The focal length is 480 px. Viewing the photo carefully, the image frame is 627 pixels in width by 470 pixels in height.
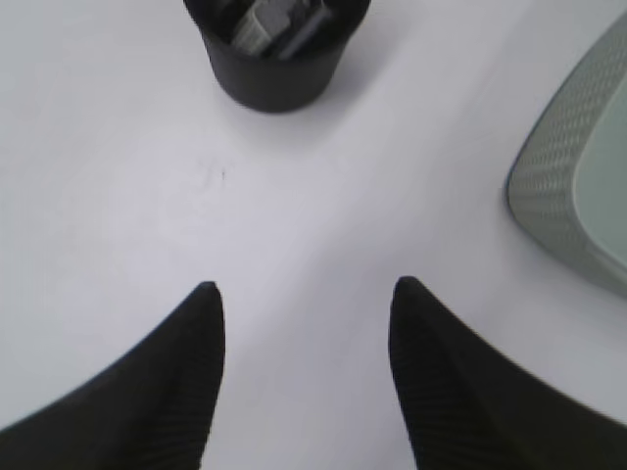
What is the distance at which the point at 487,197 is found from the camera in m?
0.308

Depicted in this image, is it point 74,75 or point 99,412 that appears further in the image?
point 74,75

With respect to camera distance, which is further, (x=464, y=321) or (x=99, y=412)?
(x=464, y=321)

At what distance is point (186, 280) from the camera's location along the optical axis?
0.293 meters

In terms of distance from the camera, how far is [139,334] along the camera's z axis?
292mm

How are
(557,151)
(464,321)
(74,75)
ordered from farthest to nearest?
(464,321) > (74,75) > (557,151)

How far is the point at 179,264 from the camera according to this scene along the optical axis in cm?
29.2

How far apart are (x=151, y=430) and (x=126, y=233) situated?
0.239 metres

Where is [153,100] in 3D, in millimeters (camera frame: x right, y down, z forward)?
(-97, -69, 288)

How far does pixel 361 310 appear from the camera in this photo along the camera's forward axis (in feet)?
0.996

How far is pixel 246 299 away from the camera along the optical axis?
29.7cm

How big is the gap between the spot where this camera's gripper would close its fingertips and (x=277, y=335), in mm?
186

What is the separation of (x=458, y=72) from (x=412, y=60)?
0.030m

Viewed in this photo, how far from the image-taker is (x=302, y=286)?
0.983ft

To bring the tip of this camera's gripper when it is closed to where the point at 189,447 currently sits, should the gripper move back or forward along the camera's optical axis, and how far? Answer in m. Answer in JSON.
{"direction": "back", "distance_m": 0.031}

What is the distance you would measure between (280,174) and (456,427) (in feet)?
0.757

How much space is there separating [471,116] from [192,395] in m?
0.265

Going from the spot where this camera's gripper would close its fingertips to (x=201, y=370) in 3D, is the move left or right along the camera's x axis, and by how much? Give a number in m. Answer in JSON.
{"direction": "left", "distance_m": 0.022}

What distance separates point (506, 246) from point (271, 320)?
0.515 ft

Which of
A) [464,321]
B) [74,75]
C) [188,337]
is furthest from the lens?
[464,321]

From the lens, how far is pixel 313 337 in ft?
0.989

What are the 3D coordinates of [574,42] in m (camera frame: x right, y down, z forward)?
(0.165, -0.111, 0.309)

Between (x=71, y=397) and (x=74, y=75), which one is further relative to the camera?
(x=74, y=75)

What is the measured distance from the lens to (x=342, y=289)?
0.302 metres

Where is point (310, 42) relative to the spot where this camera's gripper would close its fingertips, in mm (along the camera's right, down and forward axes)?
(-2, -112, 119)

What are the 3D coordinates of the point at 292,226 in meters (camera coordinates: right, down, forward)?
(-0.014, 0.006, 0.298)

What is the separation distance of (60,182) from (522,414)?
285 millimetres
